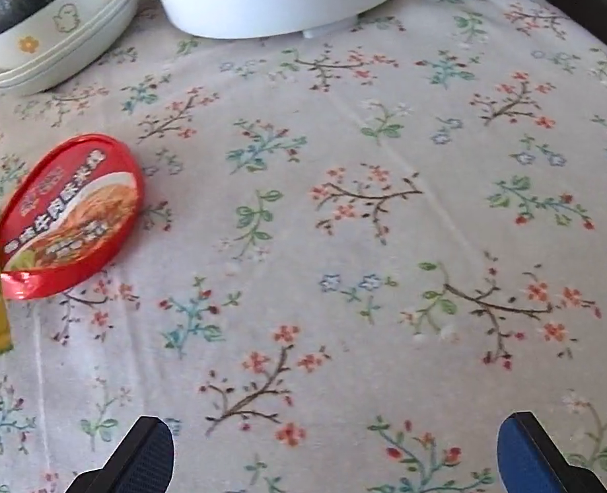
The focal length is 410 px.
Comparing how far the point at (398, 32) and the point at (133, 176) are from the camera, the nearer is the point at (133, 176).
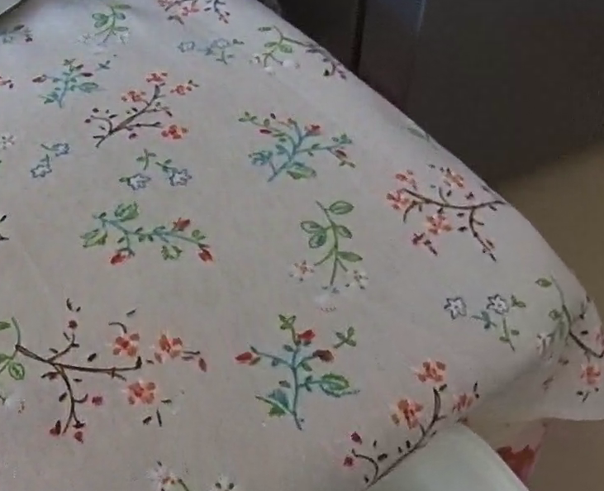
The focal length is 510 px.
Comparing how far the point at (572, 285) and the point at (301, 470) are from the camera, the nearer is the point at (301, 470).
